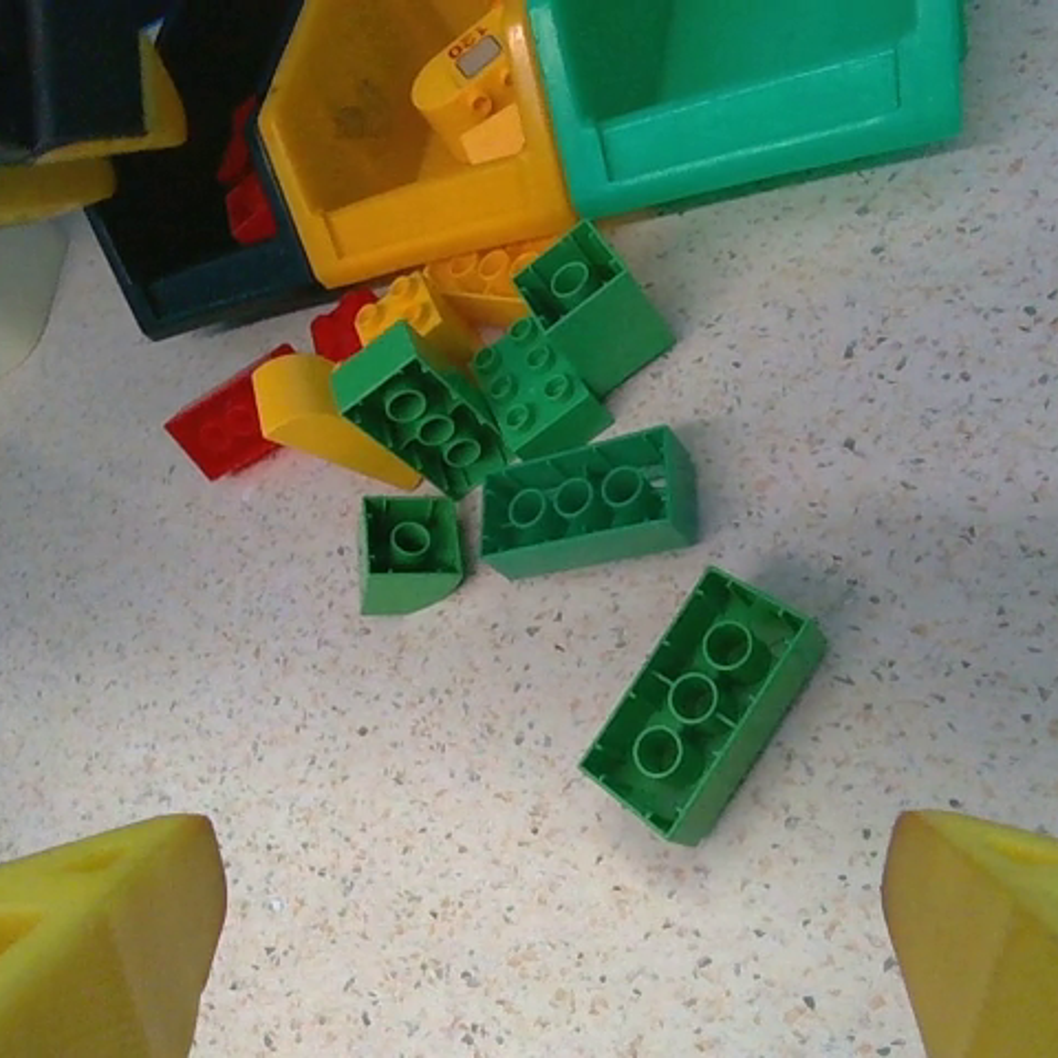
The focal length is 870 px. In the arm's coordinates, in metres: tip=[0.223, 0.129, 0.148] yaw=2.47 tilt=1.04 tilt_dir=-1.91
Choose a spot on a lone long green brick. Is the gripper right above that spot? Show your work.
Lone long green brick: pixel (702, 702)
Where the gripper would land: (843, 930)
Offset right in the image ≈ -0.026 m
Offset up in the image ≈ 0.056 m
Image right, in the arm's axes = (cos(yaw), sin(yaw)) = (cos(2.47), sin(2.47)) = (-0.783, 0.622)
Image up, in the arm's axes = (-sin(yaw), cos(yaw)) = (-0.622, -0.783)
Move = offset right * image right + offset up * image up = -0.026 * (-0.783, 0.622) + 0.056 * (-0.622, -0.783) = (-0.014, -0.060) m
New position = tip + move = (0.223, 0.129) + (-0.014, -0.060) = (0.209, 0.069) m
Length of the move = sqrt((-0.014)^2 + (-0.060)^2) = 0.062 m
Lined up (within 0.02 m)? 0.062 >= 0.02, so no
